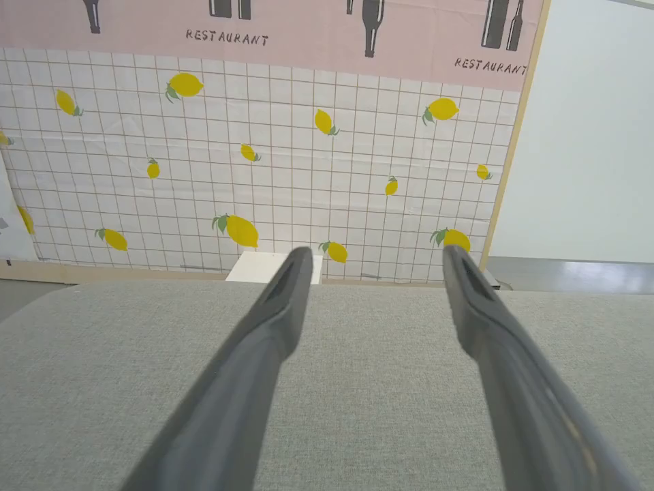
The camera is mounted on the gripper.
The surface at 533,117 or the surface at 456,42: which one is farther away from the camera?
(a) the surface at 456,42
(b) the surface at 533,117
(b)
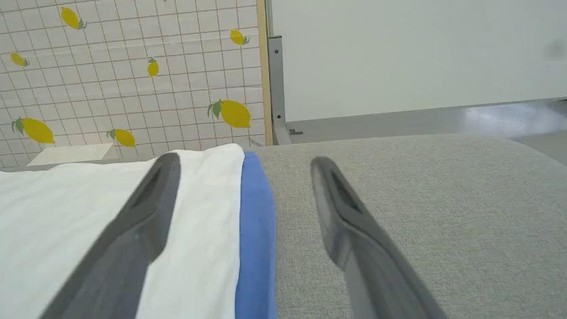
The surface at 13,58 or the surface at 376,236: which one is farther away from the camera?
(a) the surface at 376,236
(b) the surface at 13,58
(b)
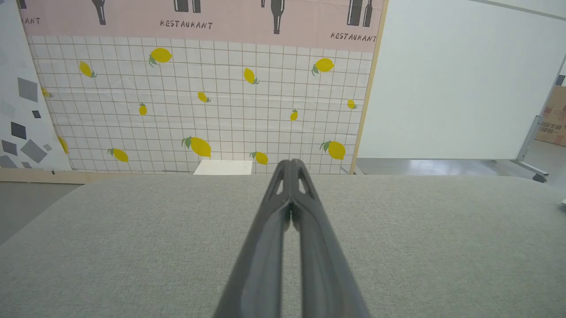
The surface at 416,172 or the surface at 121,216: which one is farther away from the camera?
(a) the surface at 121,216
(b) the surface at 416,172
(b)
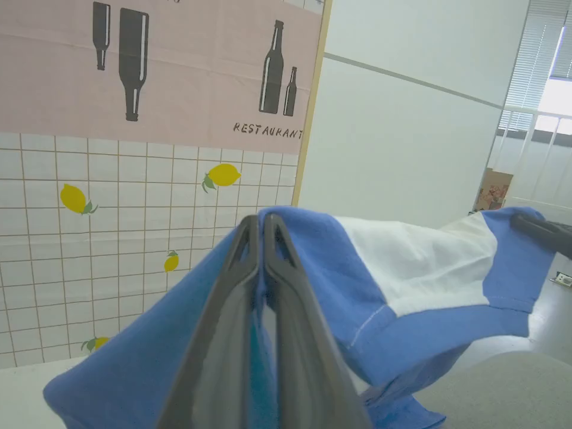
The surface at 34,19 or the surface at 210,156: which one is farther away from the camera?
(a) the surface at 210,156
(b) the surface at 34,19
(a)
